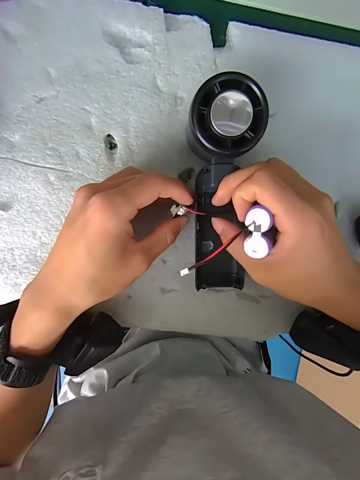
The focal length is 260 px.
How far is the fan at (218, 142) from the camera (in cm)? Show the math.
Edge pixels: (234, 72), (202, 289)
Actual size ≈ 17.5 cm
Apparent size = sqrt((234 - 202)^2 + (289 - 72)^2) = 219 px
Distance = focal length * actual size / apparent size = 260 * 17.5 / 219 = 20.8 cm
